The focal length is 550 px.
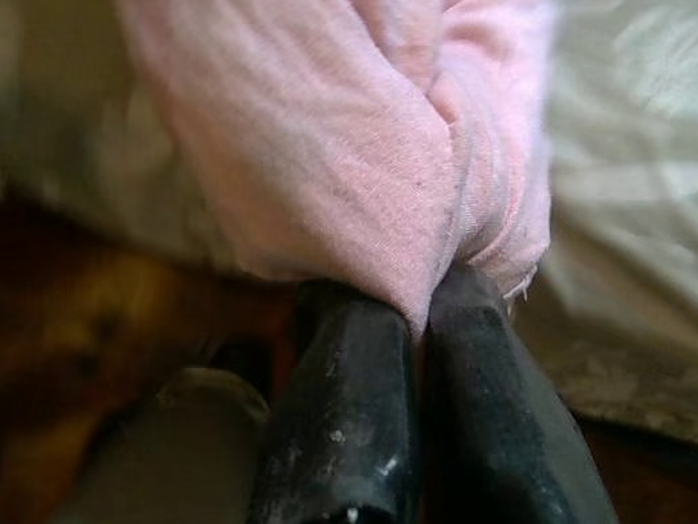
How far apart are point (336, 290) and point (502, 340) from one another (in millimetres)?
22

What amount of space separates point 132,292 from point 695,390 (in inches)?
23.03

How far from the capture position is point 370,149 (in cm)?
7.3

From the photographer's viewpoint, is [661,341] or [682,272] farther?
[661,341]

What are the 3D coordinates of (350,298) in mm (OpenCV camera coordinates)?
(0, 5, 68)

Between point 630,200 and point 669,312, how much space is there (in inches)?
3.15

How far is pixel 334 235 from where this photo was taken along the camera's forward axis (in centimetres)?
7.0

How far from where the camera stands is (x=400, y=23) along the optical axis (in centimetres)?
8.4

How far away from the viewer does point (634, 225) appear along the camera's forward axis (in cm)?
28.1

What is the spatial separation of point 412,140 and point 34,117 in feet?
0.97

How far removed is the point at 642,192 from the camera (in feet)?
0.91

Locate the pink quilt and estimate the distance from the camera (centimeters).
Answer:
[343,140], 7.2 centimeters

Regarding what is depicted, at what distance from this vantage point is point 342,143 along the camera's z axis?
0.238 ft

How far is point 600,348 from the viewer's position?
38.1 cm

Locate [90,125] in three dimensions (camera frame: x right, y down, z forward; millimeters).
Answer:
(-141, -75, 295)

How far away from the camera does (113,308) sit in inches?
25.44

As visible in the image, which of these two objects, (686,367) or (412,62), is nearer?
(412,62)

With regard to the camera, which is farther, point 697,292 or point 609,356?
point 609,356
